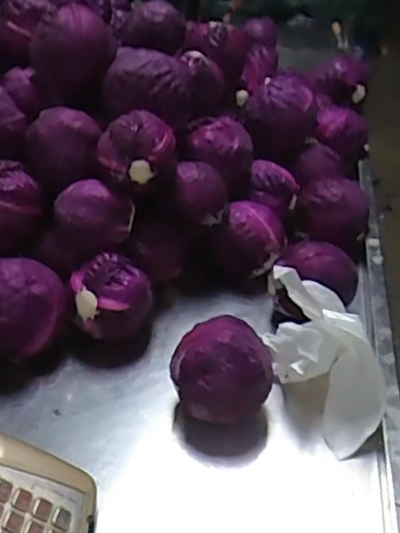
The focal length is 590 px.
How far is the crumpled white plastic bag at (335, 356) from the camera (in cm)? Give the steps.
Edge pixels: (268, 274), (379, 425)
Actual span ≈ 20.3 cm
Apparent span = √((379 - 268)² + (425 - 274)²) = 187 px
Depth = focal length × actual span / apparent span = 590 × 20.3 / 187 = 64.0 cm
